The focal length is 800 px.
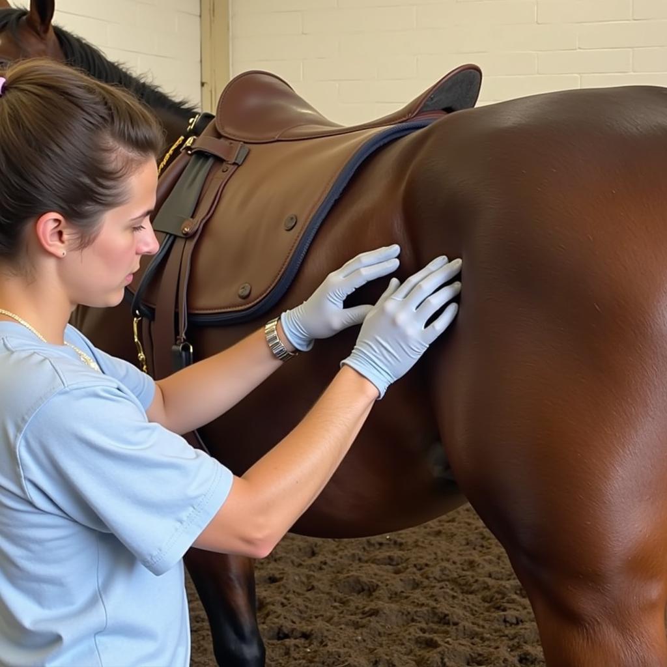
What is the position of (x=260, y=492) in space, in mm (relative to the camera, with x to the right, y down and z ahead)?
(-82, 179, 901)

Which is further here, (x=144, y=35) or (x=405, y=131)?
(x=144, y=35)

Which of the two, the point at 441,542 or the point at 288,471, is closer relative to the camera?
the point at 288,471

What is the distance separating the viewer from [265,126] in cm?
162

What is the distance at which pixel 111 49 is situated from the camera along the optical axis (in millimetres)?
4270

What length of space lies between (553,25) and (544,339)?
151 inches

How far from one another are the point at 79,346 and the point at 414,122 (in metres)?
0.62

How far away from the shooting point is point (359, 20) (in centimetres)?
461

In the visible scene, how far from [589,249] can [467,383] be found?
8.2 inches

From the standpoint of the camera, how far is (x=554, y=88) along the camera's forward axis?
14.1 feet

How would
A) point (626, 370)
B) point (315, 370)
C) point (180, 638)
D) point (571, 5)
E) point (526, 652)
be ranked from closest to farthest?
point (626, 370) < point (180, 638) < point (315, 370) < point (526, 652) < point (571, 5)

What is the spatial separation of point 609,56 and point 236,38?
2.21 m

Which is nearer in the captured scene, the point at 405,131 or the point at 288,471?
the point at 288,471

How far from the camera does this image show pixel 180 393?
1246 mm

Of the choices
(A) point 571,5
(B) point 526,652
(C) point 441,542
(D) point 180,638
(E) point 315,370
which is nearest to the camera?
(D) point 180,638

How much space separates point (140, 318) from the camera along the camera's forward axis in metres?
1.53

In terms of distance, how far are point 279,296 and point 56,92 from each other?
1.59ft

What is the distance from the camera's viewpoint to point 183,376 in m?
1.26

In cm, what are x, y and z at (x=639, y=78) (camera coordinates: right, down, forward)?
(158, -132, 412)

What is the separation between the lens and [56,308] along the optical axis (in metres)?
0.94

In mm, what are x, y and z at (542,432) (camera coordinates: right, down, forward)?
(235, 111, 898)

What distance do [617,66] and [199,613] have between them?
3.42 m

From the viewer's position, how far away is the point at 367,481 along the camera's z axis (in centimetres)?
123
